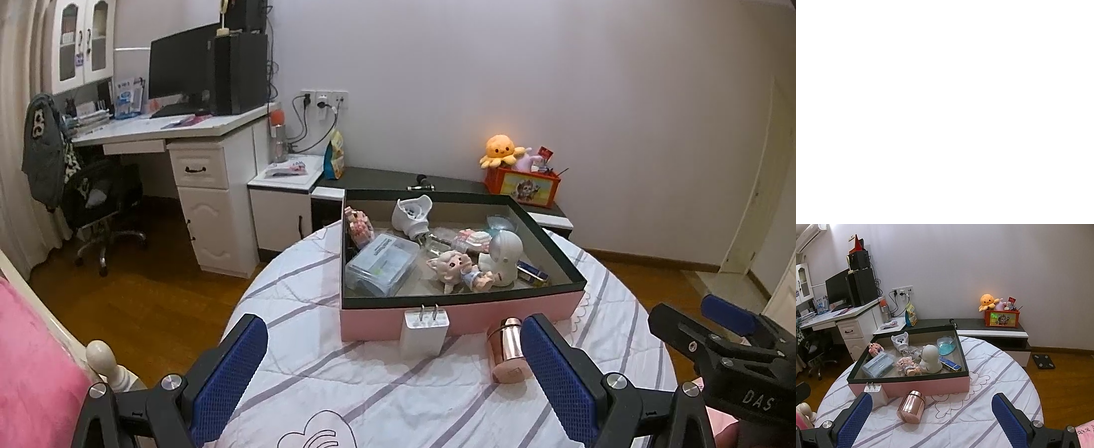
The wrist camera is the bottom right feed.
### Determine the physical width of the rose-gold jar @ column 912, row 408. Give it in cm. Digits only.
4.4

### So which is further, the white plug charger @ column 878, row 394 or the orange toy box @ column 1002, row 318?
orange toy box

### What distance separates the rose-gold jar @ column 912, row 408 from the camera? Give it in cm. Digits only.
23.9

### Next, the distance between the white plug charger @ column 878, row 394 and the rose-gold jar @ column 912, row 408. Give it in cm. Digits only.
8.4

